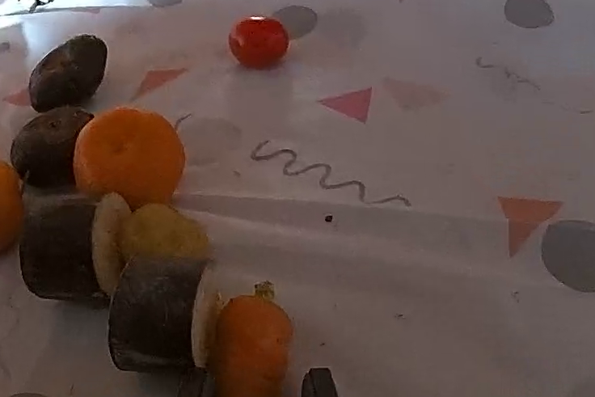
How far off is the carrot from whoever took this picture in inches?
Around 4.8 inches
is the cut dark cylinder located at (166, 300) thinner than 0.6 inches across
No
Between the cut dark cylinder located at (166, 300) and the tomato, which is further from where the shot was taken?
The tomato
